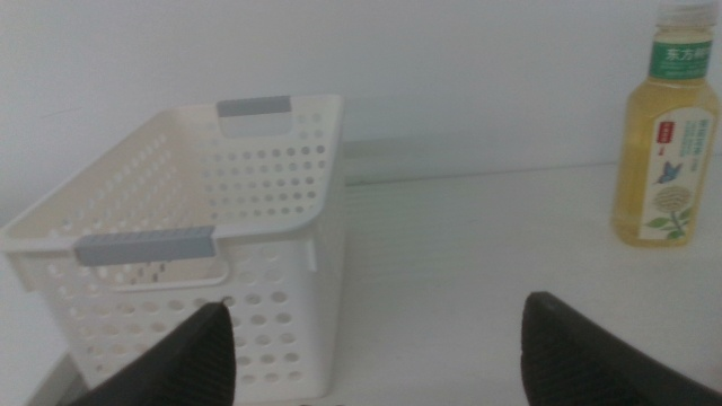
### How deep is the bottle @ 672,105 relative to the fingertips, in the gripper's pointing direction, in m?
0.299

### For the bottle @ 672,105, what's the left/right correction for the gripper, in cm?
24.1 to the right

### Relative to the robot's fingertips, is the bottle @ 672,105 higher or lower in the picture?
higher

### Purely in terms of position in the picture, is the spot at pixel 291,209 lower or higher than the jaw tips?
higher

